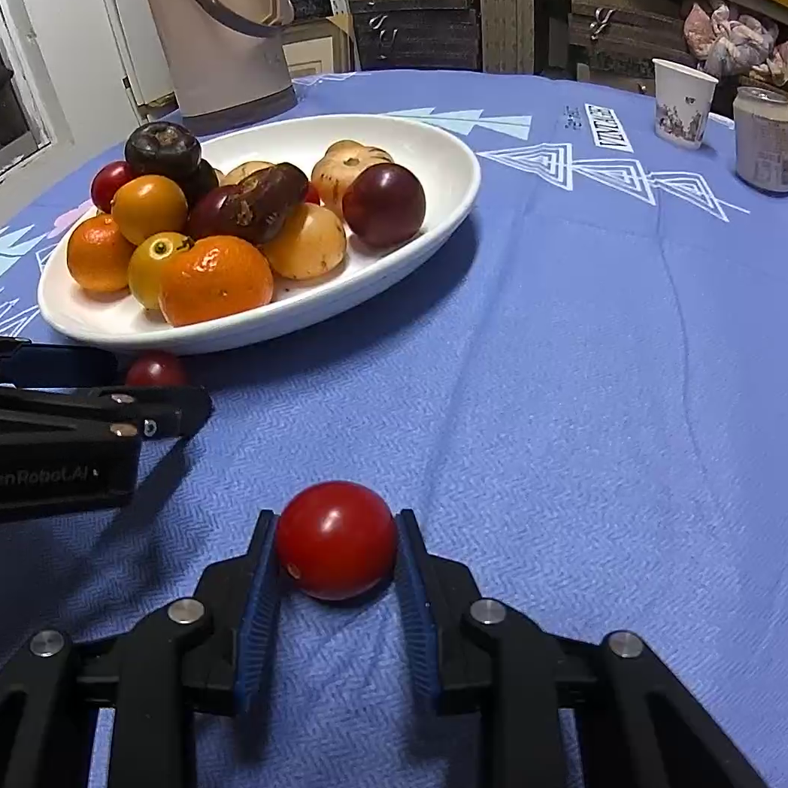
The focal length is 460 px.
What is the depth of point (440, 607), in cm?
8.0
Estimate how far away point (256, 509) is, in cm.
14.3
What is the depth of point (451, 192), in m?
0.214
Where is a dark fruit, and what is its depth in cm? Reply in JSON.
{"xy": [385, 198], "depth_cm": 18.6}
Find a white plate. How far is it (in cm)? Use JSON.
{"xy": [439, 158], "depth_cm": 23.9}
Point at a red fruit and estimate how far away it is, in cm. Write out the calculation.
Pixel: (334, 534)
Opposite edges: (288, 572), (387, 506)
Apparent size = sqrt((387 - 288)^2 + (572 - 506)^2) = 119 px
Real size: about 2.9 cm
Depth = focal length * real size / apparent size = 460 * 2.9 / 119 = 11.2 cm
